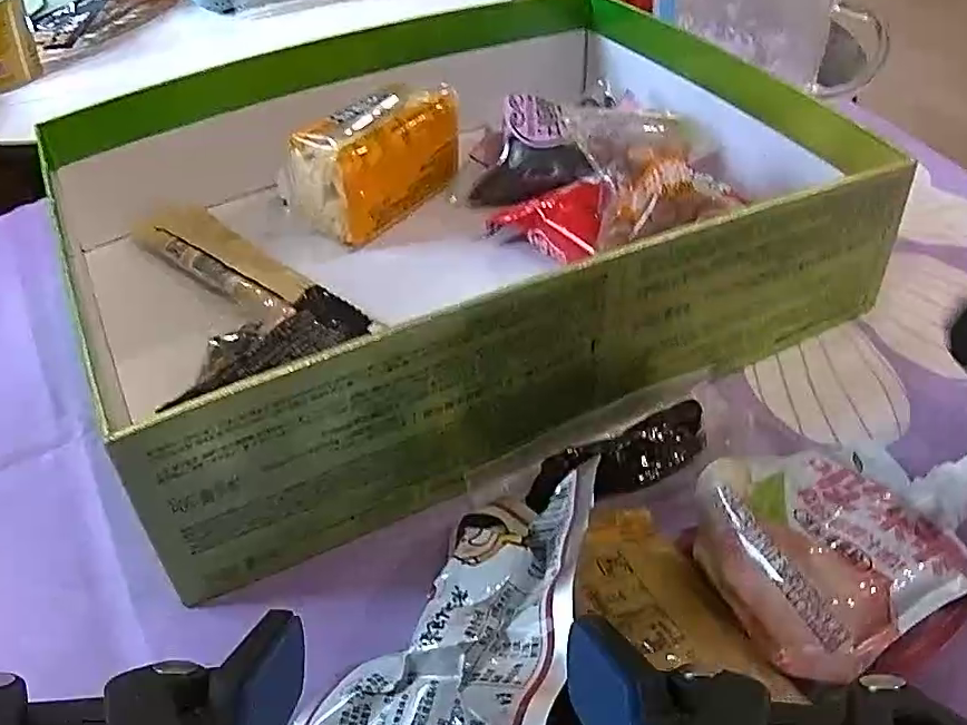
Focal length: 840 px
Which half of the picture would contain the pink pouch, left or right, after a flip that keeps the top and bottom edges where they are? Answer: Left.
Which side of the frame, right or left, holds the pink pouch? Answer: Right.
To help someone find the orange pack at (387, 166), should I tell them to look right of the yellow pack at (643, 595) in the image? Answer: No.
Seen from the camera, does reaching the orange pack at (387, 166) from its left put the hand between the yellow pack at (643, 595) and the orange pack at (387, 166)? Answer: No.
